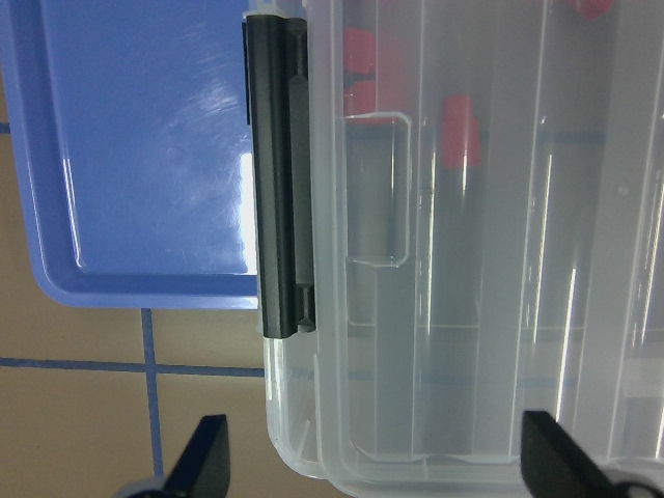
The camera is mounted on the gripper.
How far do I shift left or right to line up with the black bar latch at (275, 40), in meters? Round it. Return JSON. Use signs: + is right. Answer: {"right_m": -0.04}
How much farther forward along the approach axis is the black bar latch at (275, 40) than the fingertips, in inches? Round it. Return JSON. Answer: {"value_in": 4}
